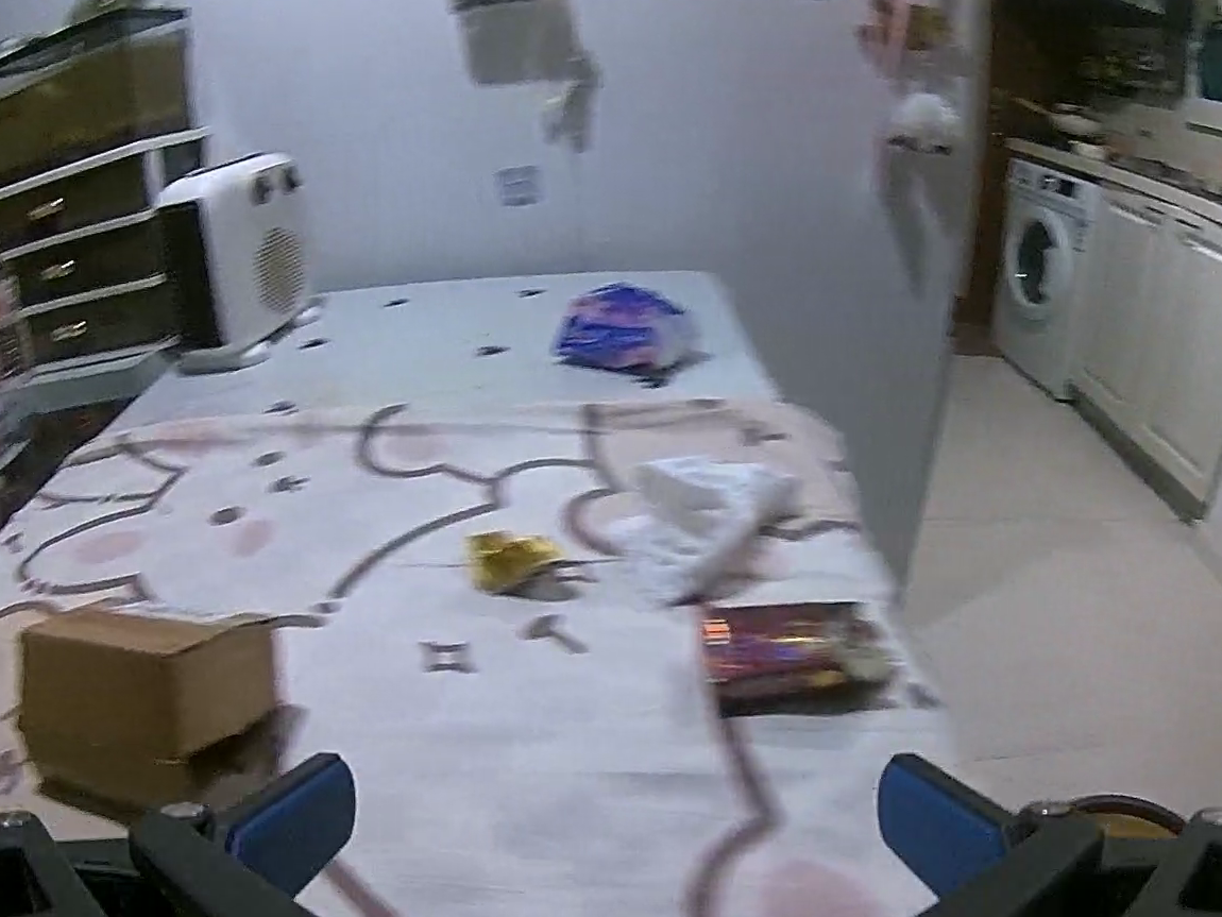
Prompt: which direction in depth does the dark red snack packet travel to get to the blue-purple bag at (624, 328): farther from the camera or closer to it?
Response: farther

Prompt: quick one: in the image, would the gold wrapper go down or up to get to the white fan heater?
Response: up

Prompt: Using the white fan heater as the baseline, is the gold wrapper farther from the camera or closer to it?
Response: closer

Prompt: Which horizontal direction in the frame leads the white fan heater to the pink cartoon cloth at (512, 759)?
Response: right

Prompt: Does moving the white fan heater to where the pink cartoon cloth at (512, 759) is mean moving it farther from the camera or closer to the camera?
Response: closer

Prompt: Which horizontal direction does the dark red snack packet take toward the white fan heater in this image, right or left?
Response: left

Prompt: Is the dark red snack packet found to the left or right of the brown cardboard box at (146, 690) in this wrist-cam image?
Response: right

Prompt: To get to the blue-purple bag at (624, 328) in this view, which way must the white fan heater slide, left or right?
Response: right

